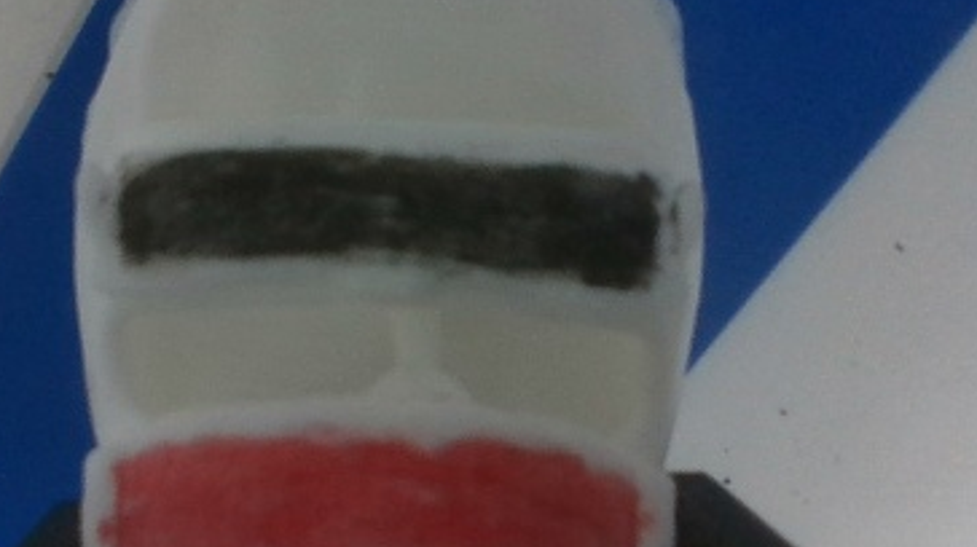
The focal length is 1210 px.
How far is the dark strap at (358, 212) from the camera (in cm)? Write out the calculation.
Physical size ≈ 4.3 cm
Opposite edges: (119, 199), (657, 229)
Size in pixels = √((657 − 119)² + (229 − 199)²) = 539 px
Depth = focal length × physical size / size in pixels = 1210 × 4.3 / 539 = 9.7 cm
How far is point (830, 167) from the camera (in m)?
0.18
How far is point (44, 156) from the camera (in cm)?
17.7
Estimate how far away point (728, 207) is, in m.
0.18
